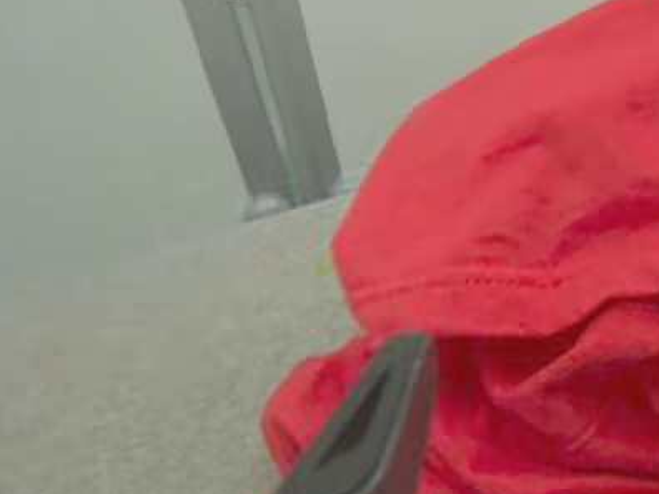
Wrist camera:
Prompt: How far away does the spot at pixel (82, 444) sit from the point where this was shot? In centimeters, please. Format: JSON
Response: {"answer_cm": 27.8}

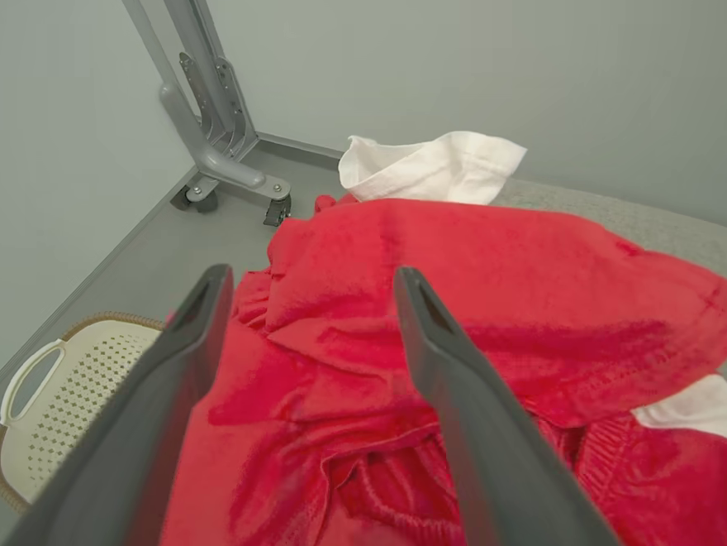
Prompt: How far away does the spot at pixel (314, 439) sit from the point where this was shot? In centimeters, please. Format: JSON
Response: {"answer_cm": 16.9}

